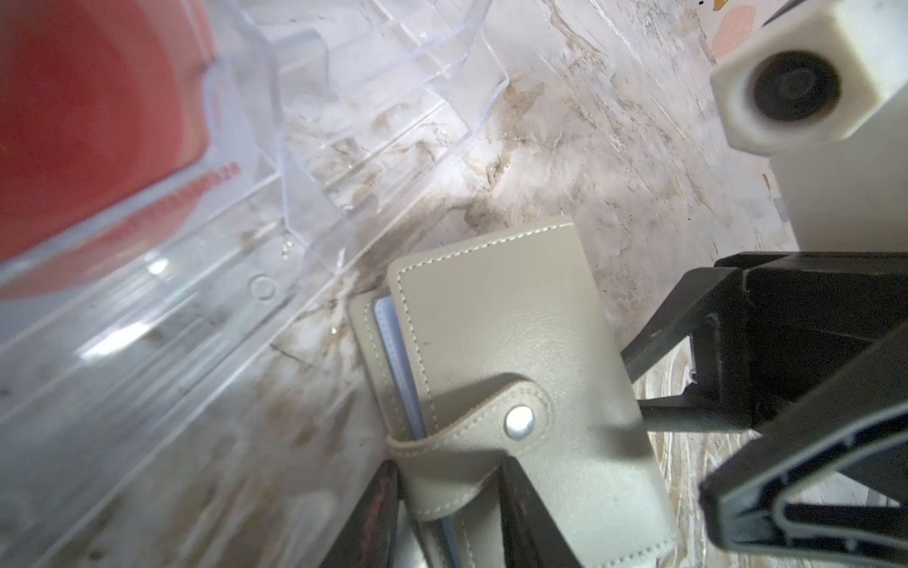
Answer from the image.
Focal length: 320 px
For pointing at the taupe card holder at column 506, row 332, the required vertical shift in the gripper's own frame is up.
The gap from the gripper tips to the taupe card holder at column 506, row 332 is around 4 cm.
